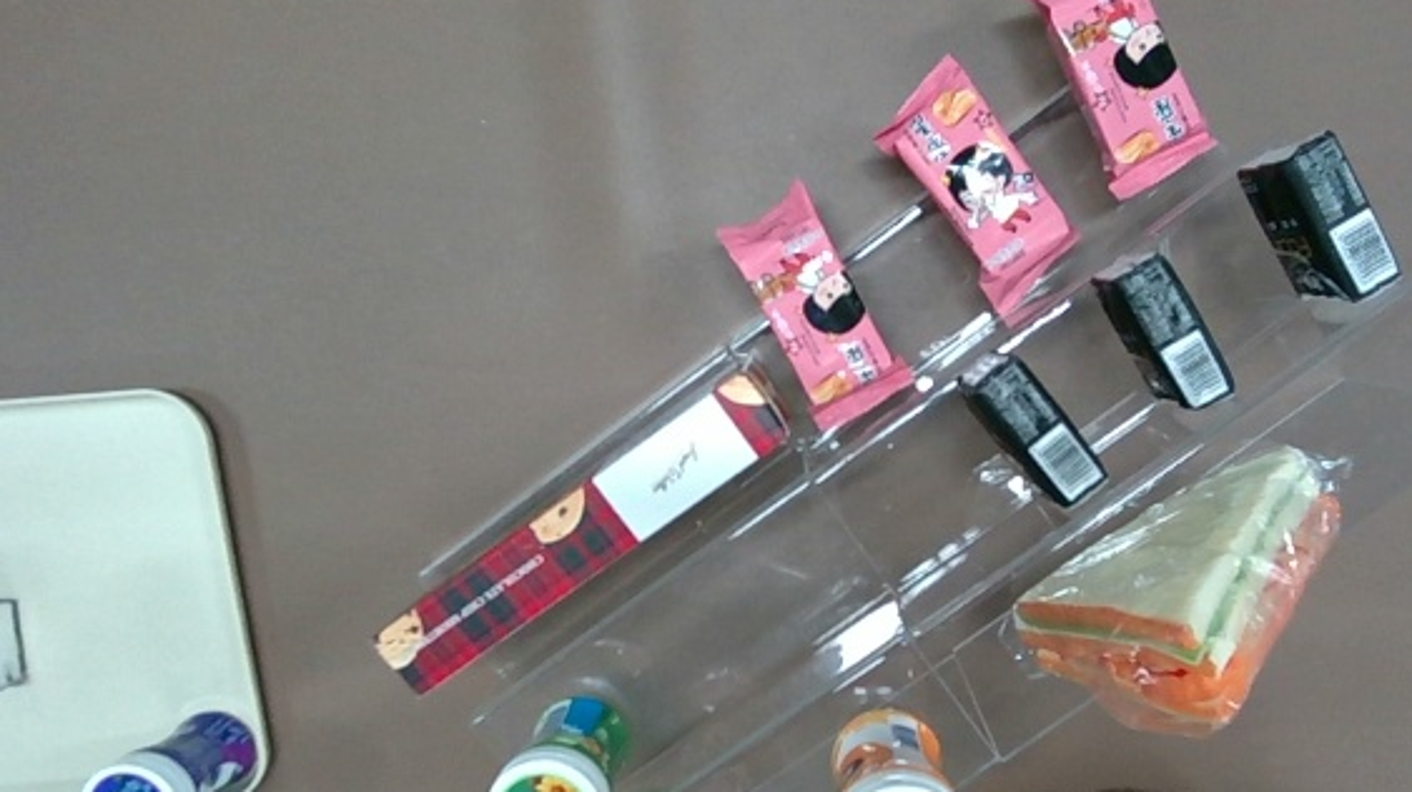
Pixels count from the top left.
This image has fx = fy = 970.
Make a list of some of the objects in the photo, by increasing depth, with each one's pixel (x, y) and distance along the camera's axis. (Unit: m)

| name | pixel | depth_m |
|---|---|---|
| wrapped sandwich | [1172, 617] | 0.347 |
| black small box | [1307, 199] | 0.425 |
| black small box | [1144, 302] | 0.432 |
| black small box | [1019, 414] | 0.440 |
| red plaid cookie box | [736, 424] | 0.474 |
| pink snack packet | [946, 134] | 0.493 |
| pink snack packet | [803, 289] | 0.507 |

